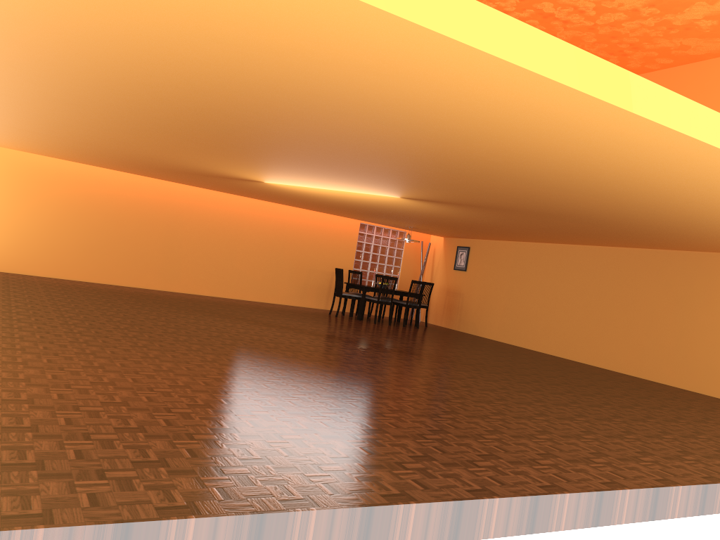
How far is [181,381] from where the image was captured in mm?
3767

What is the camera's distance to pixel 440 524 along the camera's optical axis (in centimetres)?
241

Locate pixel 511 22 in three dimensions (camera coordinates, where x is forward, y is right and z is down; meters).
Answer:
(2.39, 0.58, -0.95)

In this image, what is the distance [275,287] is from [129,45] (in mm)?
8200

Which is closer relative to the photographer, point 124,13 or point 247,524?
point 247,524

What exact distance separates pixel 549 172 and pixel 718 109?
15.9ft

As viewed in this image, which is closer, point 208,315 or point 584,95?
point 584,95

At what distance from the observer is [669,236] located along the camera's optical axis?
22.2 feet

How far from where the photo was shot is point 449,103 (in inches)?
121

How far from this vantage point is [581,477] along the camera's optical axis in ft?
10.0

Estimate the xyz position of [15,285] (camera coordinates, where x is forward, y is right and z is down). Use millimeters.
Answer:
(7532, -4166, 183)

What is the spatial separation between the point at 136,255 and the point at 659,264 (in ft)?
25.0

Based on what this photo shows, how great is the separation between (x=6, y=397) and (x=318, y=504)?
1647 millimetres

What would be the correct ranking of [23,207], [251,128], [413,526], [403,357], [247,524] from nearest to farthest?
[247,524] → [413,526] → [251,128] → [403,357] → [23,207]

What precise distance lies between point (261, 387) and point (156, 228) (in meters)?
6.67

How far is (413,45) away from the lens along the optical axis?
238cm

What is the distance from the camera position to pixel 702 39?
7.46 m

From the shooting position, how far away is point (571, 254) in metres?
9.48

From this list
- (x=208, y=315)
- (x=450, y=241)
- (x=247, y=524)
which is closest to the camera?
(x=247, y=524)

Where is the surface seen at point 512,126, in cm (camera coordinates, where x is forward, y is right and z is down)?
(332, 82, -76)

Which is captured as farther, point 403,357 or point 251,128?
point 403,357

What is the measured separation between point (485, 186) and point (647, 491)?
2984 millimetres

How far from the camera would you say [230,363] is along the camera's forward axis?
460 centimetres
